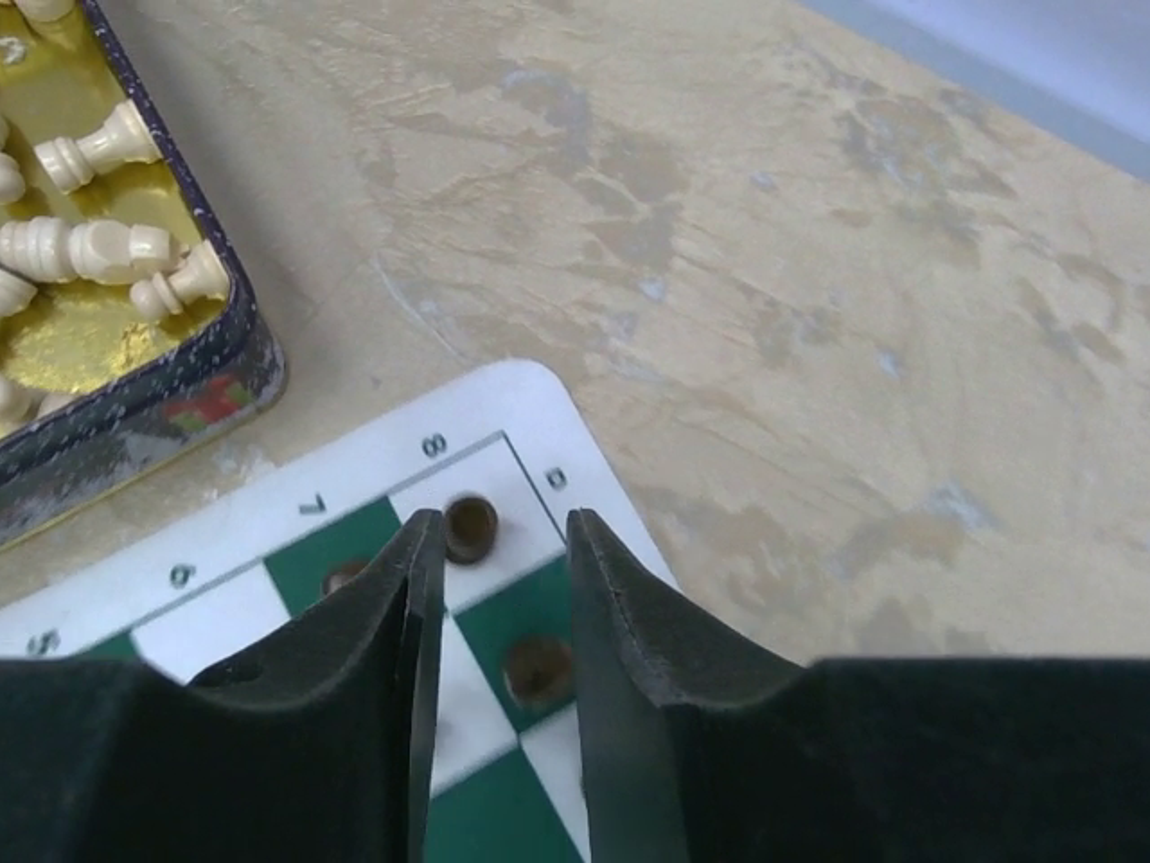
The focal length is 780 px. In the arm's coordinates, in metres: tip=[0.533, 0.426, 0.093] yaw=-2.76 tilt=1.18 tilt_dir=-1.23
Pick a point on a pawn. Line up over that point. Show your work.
Pawn: at (83, 157)
Where the gripper would land: (488, 568)
Offset right in the image ≈ -0.112 m
Offset up in the image ≈ 0.107 m
Image right, in the arm's axes = (cos(yaw), sin(yaw)) = (cos(-2.76), sin(-2.76)) = (-0.928, -0.372)
Image up, in the arm's axes = (-sin(yaw), cos(yaw)) = (0.372, -0.928)
Move = offset right × image right + offset up × image up = -0.112 × (-0.928, -0.372) + 0.107 × (0.372, -0.928) = (0.144, -0.058) m
New position = tip + move = (0.533, 0.426) + (0.144, -0.058) = (0.677, 0.368) m
Length of the move = √(0.144² + (-0.058)²) = 0.155 m
Lined up to begin with (within 0.02 m)? 0.155 ≥ 0.02, so no
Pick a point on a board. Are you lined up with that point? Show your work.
Board: at (211, 583)
Where the gripper would land: (488, 568)
Offset right in the image ≈ -0.073 m
Offset up in the image ≈ -0.004 m
Image right, in the arm's axes = (cos(yaw), sin(yaw)) = (cos(-2.76), sin(-2.76)) = (-0.928, -0.372)
Image up, in the arm's axes = (-sin(yaw), cos(yaw)) = (0.372, -0.928)
Move = offset right × image right + offset up × image up = -0.073 × (-0.928, -0.372) + (-0.004) × (0.372, -0.928) = (0.066, 0.031) m
New position = tip + move = (0.533, 0.426) + (0.066, 0.031) = (0.599, 0.457) m
Length of the move = √(0.066² + 0.031²) = 0.073 m
Lined up (within 0.02 m)? 0.073 ≥ 0.02, so no
